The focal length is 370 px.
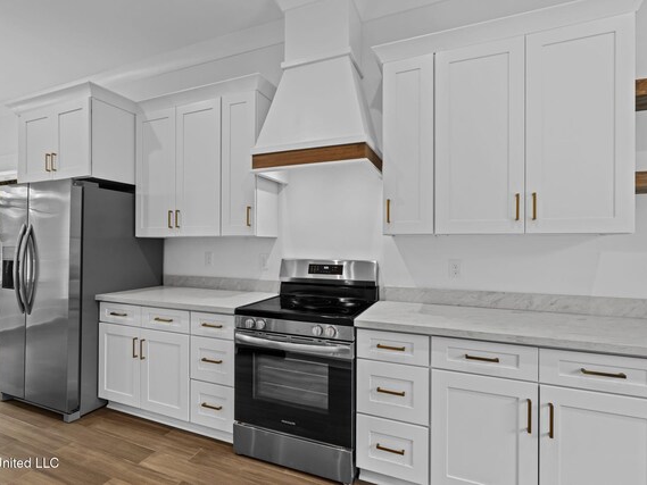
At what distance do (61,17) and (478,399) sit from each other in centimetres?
379

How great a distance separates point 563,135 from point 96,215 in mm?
3106

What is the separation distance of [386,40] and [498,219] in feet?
5.01

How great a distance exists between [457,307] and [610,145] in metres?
1.16

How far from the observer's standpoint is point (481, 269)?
233cm

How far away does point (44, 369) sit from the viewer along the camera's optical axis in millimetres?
2782

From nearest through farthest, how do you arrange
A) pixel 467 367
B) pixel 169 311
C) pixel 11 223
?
pixel 467 367 → pixel 169 311 → pixel 11 223

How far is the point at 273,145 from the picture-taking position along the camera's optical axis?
2331 millimetres

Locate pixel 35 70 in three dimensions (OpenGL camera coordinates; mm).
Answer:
(-2853, 1703, -3650)

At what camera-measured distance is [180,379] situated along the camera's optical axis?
8.22 ft

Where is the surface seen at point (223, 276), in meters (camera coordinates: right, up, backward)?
(-0.86, -0.29, -3.17)

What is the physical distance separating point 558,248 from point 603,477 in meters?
1.15

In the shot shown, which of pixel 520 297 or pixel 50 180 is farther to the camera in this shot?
pixel 50 180

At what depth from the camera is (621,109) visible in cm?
175

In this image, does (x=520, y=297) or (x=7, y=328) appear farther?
(x=7, y=328)

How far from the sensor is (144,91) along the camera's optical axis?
3.61 meters

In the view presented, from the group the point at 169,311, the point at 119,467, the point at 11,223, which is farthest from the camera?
the point at 11,223

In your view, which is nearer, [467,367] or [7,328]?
[467,367]

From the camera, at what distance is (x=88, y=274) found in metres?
2.76

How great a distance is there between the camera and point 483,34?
1.97m

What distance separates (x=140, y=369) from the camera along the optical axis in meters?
2.66

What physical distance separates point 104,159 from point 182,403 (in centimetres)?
193

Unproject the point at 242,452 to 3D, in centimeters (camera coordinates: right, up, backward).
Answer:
(-49, -129, -226)
